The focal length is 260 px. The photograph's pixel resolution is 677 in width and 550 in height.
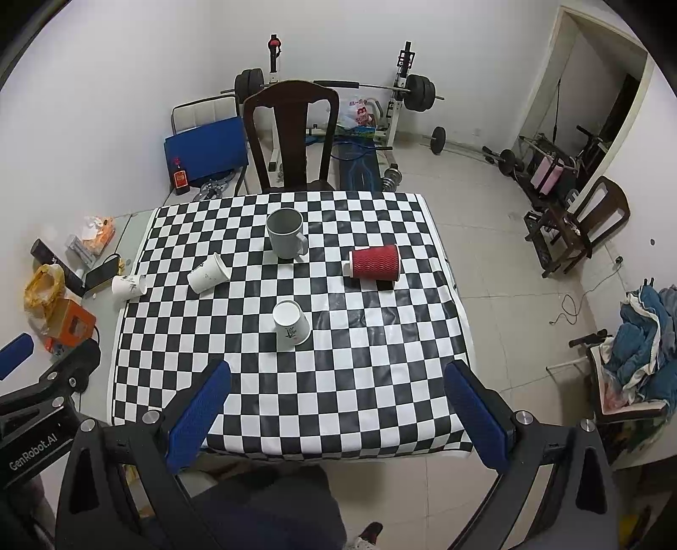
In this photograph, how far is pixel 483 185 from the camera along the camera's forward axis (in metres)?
2.02

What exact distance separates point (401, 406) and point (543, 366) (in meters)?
1.41

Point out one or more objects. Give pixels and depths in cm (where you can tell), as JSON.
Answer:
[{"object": "white paper cup", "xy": [291, 325], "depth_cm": 44.6}, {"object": "red ribbed paper cup", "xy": [375, 263], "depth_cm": 54.8}, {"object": "checkered table", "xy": [339, 402], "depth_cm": 46.3}, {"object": "grey mug", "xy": [287, 233]}, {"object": "bench rack", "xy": [398, 97], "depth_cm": 160.8}]

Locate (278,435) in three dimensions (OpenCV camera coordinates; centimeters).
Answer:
(-10.9, 27.8, 42.3)

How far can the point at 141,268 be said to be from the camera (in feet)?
1.89

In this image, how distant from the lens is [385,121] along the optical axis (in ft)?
6.31

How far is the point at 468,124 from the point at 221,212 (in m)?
2.59

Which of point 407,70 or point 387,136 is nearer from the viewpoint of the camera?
point 407,70

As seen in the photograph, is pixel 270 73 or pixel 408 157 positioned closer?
pixel 270 73

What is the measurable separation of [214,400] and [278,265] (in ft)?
1.72

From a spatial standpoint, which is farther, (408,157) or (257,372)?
(408,157)

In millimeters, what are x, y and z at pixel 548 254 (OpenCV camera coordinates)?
(1761, -271, 1629)

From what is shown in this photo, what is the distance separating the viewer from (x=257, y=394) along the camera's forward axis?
0.46m

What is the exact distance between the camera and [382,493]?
2.879ft

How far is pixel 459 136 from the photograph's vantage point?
217.3 centimetres

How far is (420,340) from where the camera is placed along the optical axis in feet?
1.75

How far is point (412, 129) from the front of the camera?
215.2 centimetres

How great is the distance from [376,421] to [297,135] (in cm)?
110.9
